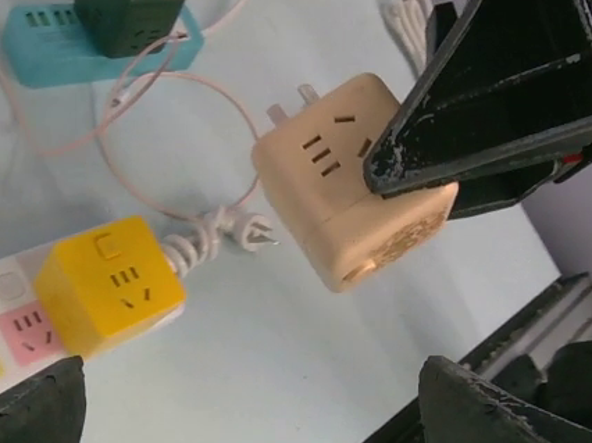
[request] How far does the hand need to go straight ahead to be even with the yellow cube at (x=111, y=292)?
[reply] About 131 mm along the axis.
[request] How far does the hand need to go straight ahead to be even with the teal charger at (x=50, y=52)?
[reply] About 329 mm along the axis.
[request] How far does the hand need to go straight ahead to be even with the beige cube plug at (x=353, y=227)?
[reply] About 67 mm along the axis.
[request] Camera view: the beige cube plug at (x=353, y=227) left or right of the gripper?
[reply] I'd say right.
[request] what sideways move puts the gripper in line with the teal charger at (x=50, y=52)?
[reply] That's 146 mm to the left.
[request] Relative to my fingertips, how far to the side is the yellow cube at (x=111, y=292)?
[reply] It's 78 mm to the left.
